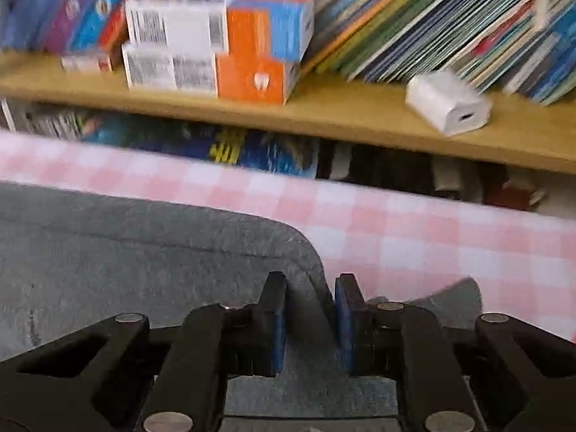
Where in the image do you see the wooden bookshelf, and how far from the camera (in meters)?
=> (356, 123), 0.35 m
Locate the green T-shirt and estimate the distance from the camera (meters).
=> This image doesn't seem to have a green T-shirt in it.
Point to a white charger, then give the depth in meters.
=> (448, 102), 0.32 m
